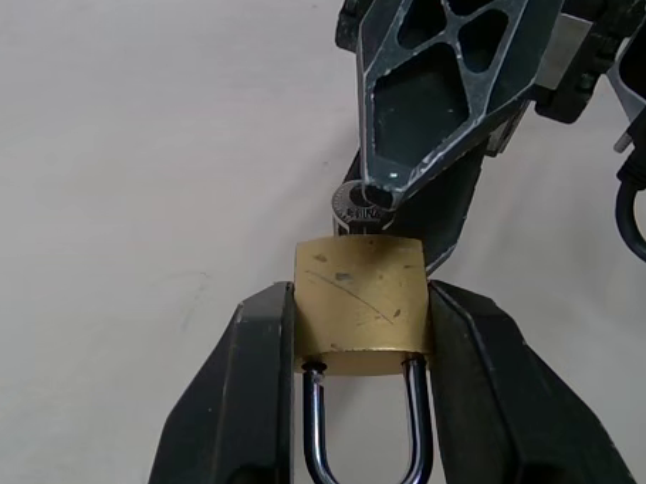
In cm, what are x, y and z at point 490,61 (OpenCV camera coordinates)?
(2.4, -2.6, 8.2)

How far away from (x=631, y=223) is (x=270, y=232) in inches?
5.41

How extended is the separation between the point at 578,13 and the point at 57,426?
203 millimetres

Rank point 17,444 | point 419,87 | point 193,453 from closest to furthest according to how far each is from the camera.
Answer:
point 193,453 → point 419,87 → point 17,444

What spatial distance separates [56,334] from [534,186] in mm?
217

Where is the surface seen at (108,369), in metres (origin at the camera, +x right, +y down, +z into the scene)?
(-0.082, 0.049, 0.209)

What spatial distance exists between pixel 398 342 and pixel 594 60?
0.082 meters

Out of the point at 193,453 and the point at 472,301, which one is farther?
the point at 472,301

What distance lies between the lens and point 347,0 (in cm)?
11.6

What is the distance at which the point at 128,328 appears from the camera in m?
0.220

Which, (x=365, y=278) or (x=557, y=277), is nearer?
(x=365, y=278)

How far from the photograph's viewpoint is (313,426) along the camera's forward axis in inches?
3.33

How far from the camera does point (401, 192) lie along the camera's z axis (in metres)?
0.092

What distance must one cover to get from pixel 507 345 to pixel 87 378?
18.0 centimetres

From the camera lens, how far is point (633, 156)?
0.160 meters

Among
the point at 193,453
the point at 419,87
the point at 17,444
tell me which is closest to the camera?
the point at 193,453

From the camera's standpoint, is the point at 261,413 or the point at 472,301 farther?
the point at 472,301

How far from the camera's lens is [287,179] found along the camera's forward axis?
0.262m

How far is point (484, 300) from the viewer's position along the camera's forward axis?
0.088m

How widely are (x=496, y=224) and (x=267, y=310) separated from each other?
0.604 feet

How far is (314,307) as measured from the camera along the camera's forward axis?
0.301 feet

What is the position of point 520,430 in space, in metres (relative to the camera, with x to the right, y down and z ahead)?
(0.022, 0.021, 0.062)

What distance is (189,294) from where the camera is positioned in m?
0.229
